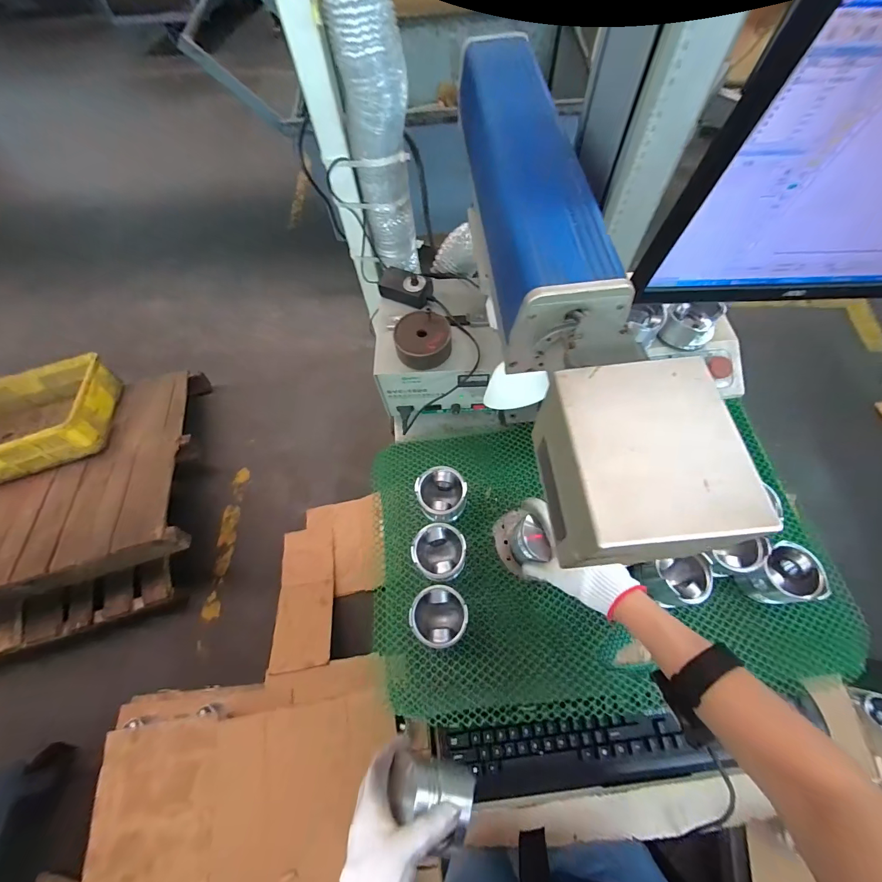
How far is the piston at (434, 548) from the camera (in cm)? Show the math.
Opposite edges: (438, 523), (438, 581)
Actual size ≈ 8.7 cm
Size in pixels = 581 − 523 = 58 px
Focal length ≈ 380 px
Distance from the camera = focal length × actual size ÷ size in pixels = 380 × 8.7 ÷ 58 = 57.0 cm
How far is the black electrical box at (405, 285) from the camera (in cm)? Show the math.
Opposite edges: (379, 278), (432, 296)
Actual size ≈ 9.7 cm
Size in pixels = √((432 − 379)² + (296 − 278)²) = 56 px
Distance from the camera = focal length × actual size ÷ size in pixels = 380 × 9.7 ÷ 56 = 65.8 cm
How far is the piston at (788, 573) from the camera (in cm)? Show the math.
Opposite edges: (735, 579), (828, 579)
Actual size ≈ 13.2 cm
Size in pixels = 828 − 735 = 93 px
Distance from the camera = focal length × actual size ÷ size in pixels = 380 × 13.2 ÷ 93 = 53.9 cm
